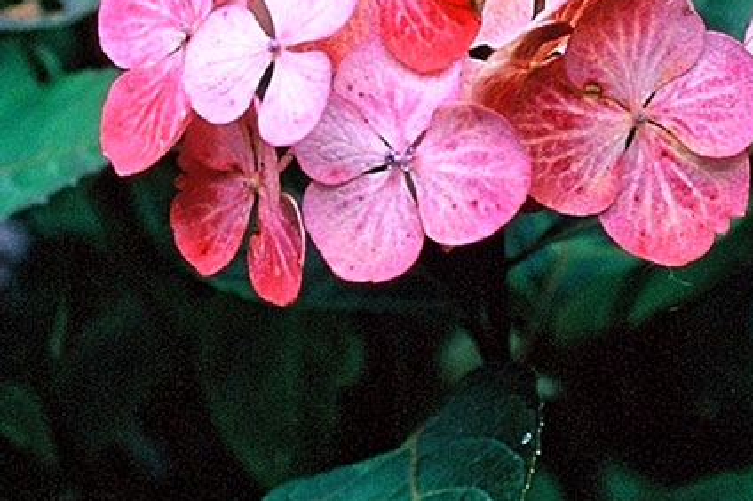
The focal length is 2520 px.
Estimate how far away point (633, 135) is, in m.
0.408
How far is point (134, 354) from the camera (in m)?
0.556
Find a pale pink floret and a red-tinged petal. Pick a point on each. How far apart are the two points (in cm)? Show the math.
Pale pink floret: pixel (155, 36), depth ~ 42.0 cm
Red-tinged petal: pixel (569, 141), depth ~ 40.3 cm
Offset across the image ~ 7.0 cm
Depth offset = 42.0 - 40.3 = 1.7 cm
Straight-line distance = sqrt(offset across the image**2 + depth offset**2) = sqrt(7.0**2 + 1.7**2) = 7.2 cm
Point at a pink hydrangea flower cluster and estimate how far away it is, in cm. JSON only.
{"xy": [441, 7], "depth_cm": 39.7}
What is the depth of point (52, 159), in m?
0.495
